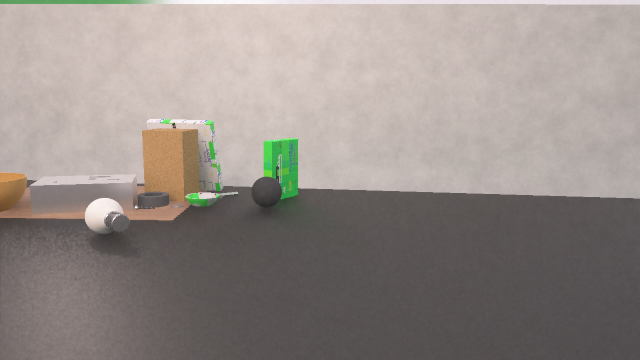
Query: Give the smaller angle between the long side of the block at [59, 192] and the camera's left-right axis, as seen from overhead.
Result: 16 deg.
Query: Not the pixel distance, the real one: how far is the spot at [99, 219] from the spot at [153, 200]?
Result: 19 cm.
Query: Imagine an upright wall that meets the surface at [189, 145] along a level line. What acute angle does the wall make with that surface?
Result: 0 deg.
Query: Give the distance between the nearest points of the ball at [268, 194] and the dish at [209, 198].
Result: 6 cm.
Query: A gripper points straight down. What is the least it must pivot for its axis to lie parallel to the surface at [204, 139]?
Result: 19 deg.
